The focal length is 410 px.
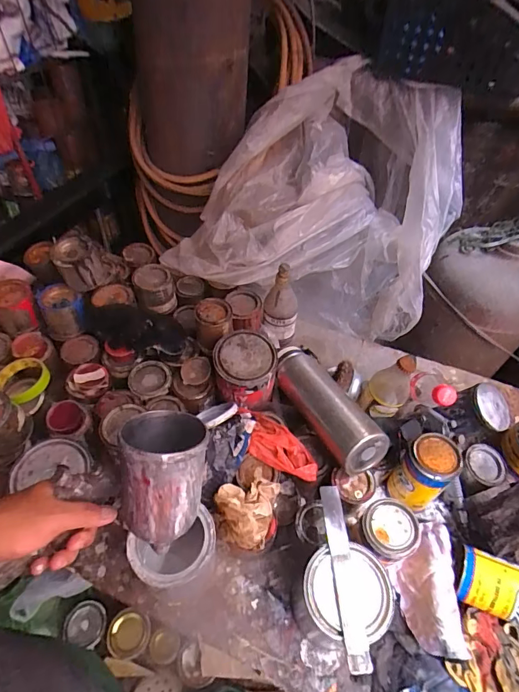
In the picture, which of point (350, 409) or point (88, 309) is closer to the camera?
point (350, 409)

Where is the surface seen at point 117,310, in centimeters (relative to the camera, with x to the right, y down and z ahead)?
(-25.4, -6.4, 73.8)

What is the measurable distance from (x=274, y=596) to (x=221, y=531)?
0.431ft

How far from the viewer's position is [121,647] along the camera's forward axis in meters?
1.03

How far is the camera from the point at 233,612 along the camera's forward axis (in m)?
0.57

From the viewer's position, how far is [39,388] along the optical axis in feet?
2.25

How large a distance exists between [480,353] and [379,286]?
25.7cm

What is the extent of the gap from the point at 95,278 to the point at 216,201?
1.059ft

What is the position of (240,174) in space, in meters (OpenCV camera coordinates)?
(-0.041, -0.366, 0.881)

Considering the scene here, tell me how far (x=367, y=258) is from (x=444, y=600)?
60.7 centimetres

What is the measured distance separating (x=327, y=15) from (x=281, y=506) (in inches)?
38.85

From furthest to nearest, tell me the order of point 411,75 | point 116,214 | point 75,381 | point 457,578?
point 116,214 > point 411,75 > point 75,381 > point 457,578

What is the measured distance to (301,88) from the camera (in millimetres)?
785

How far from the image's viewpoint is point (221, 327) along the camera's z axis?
706 mm

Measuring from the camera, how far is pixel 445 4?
72.2 centimetres

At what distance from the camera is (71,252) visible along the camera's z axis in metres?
0.74

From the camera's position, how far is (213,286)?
33.02 inches

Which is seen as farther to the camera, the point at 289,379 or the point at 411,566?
the point at 289,379

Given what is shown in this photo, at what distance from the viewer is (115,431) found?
0.60 meters

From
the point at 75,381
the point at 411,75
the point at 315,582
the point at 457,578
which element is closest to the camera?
the point at 315,582

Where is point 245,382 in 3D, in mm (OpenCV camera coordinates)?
(-23, 59, 664)

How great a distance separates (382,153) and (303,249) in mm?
321

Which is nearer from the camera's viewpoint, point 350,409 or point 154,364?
point 350,409
